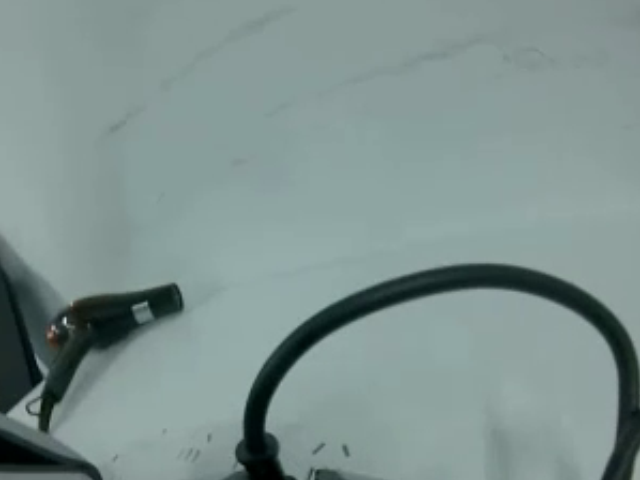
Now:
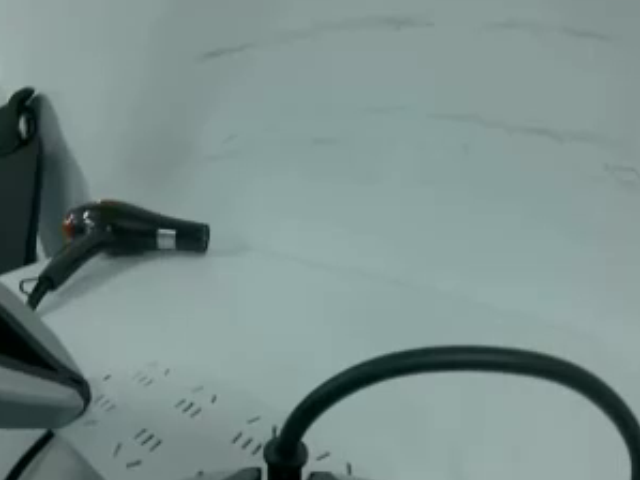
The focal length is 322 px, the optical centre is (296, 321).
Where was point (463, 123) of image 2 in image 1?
[351, 86]
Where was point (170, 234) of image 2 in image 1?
[144, 307]
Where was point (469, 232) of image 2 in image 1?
[406, 181]
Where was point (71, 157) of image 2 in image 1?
[37, 276]
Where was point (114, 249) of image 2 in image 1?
[101, 342]
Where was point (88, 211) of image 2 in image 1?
[66, 316]
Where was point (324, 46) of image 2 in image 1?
[200, 79]
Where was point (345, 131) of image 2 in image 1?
[253, 145]
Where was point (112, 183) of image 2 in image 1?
[80, 284]
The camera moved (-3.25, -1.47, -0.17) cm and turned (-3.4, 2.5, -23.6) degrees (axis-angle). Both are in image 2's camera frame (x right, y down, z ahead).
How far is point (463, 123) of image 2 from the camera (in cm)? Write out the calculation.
Same point in image 1: (351, 86)
Lens distortion: too large to triangulate
Depth ≈ 29.4 cm
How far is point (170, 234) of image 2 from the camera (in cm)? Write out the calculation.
Same point in image 1: (144, 307)
Lens distortion: too large to triangulate
Depth ≈ 46.6 cm
